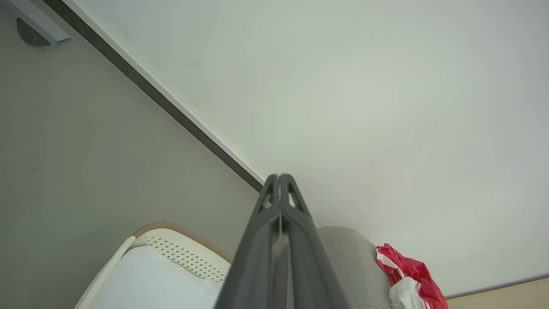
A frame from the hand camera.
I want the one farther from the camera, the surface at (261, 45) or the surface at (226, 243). the surface at (226, 243)
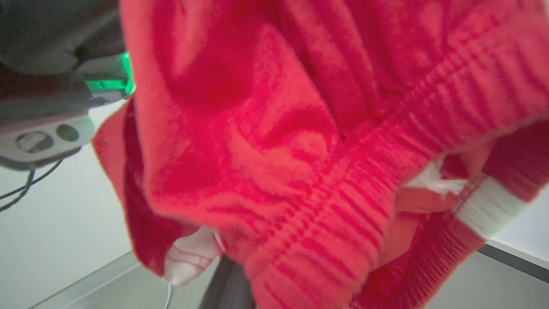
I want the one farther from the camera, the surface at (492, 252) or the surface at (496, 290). the surface at (492, 252)
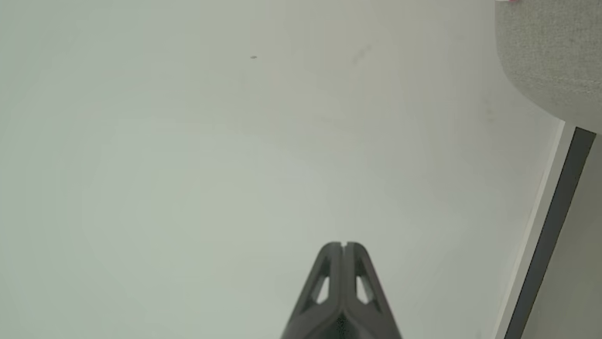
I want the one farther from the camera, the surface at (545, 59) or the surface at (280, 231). the surface at (280, 231)
